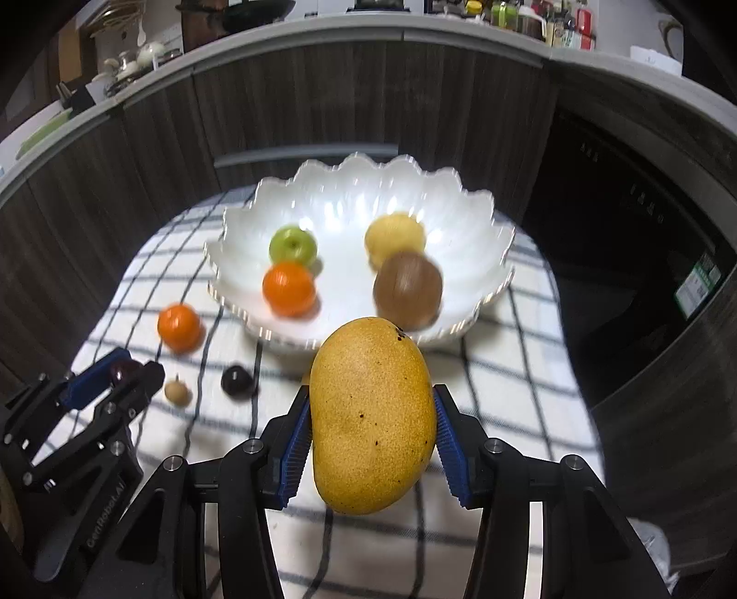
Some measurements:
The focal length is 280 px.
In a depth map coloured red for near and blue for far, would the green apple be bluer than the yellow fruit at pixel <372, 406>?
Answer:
Yes
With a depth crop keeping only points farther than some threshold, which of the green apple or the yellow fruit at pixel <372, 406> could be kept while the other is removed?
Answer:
The green apple
